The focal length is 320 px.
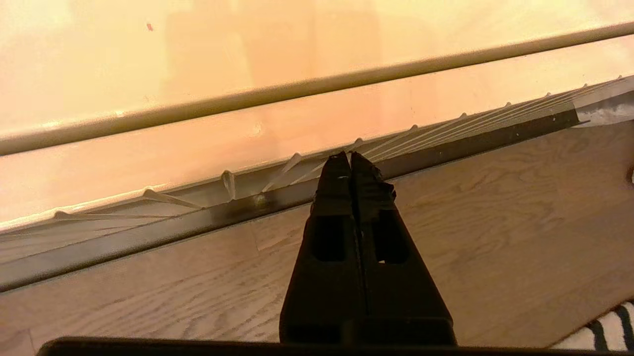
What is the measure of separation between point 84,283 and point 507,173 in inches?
29.77

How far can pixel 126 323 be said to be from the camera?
1.486ft

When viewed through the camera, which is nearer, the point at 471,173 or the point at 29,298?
the point at 29,298

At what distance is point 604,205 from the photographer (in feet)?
2.248

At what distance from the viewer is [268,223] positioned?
20.58 inches

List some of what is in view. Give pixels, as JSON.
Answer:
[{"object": "drawer", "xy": [247, 128]}]

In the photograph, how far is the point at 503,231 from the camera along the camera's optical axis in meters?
0.617

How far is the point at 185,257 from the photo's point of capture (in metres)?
0.485

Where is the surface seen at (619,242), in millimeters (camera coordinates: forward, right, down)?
(687, 659, 141)

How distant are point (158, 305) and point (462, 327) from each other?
518 millimetres

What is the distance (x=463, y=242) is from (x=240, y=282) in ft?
1.342

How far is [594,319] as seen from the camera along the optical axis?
649 millimetres

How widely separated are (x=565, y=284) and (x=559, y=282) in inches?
0.63

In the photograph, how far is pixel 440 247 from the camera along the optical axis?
0.582 m

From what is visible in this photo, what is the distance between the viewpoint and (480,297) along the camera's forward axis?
588 millimetres

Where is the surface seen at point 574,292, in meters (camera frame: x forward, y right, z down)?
(0.642, 0.524, 0.236)

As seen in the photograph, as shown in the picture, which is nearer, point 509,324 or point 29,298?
point 29,298
